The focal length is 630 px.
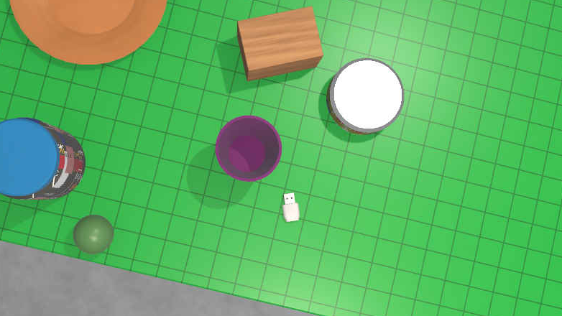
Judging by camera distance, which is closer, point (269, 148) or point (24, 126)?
point (24, 126)

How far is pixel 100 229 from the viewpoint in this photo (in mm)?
669

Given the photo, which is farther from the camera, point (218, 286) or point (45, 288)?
point (45, 288)

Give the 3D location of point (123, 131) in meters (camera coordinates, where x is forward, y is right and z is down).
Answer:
(0.716, -0.179, -0.030)

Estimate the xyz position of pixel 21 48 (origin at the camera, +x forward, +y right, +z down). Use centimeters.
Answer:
(71.3, -29.4, -12.4)

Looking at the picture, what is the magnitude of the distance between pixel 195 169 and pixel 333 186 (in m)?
0.161

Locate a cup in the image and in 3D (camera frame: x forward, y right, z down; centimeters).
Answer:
[248, 148], at (72.2, -3.7, -1.1)

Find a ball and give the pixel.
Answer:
(93, 234)

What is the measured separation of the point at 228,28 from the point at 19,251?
87.1cm

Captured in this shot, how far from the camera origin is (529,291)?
74.1 cm

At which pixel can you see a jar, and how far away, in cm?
(30,159), 59.6 cm

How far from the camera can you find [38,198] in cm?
63.8

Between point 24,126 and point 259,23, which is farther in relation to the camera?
point 259,23

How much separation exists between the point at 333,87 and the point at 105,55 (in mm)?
258

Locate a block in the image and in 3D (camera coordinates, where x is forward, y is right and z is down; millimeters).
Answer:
(279, 43), at (674, -2, -123)

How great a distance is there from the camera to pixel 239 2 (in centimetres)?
73.6

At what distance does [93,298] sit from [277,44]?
2.952 feet

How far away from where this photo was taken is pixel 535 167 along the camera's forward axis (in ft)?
2.464

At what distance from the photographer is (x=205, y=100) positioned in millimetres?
726

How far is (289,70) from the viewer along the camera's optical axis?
2.371 feet

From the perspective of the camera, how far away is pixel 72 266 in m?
1.360
